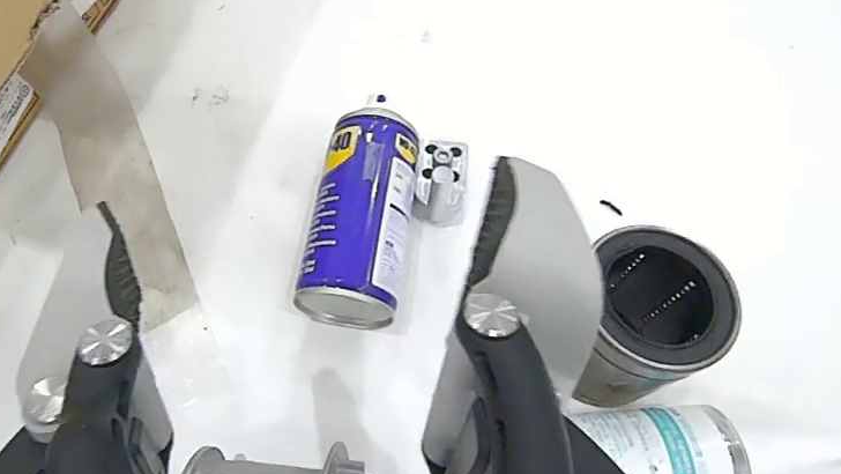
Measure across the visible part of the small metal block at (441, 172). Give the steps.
Real size ≈ 4.2 cm
Endpoints: (435, 224), (445, 140)
Size in the image = √((445 − 435)² + (224 − 140)²) = 85 px
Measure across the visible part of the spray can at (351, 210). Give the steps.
Real size ≈ 4.2 cm
Endpoints: (314, 202), (409, 223)
Size in the image = √((409 − 314)² + (223 − 202)²) = 97 px
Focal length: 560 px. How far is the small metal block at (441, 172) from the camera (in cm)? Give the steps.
Depth = focal length × real size / size in the image = 560 × 4.2 / 85 = 27.7 cm
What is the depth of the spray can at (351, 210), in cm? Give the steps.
Depth = focal length × real size / size in the image = 560 × 4.2 / 97 = 24.2 cm
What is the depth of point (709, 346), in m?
0.17
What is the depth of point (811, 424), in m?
0.22
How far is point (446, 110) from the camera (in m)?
0.31
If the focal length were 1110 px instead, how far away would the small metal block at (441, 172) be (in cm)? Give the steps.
Depth = focal length × real size / size in the image = 1110 × 4.2 / 85 = 54.8 cm
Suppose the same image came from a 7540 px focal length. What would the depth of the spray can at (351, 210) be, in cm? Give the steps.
Depth = focal length × real size / size in the image = 7540 × 4.2 / 97 = 326.5 cm
